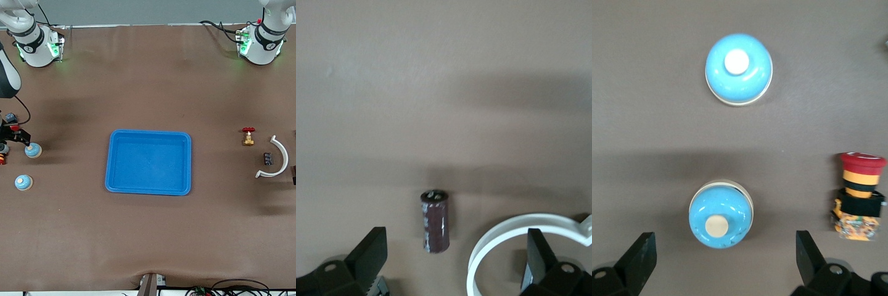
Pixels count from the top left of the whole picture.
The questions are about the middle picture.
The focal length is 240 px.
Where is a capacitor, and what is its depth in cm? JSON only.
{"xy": [436, 220], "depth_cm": 24.3}
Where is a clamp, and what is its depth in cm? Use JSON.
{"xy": [502, 233], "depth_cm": 25.2}
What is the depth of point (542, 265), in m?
0.117
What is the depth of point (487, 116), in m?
0.240
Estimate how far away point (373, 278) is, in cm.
13.3
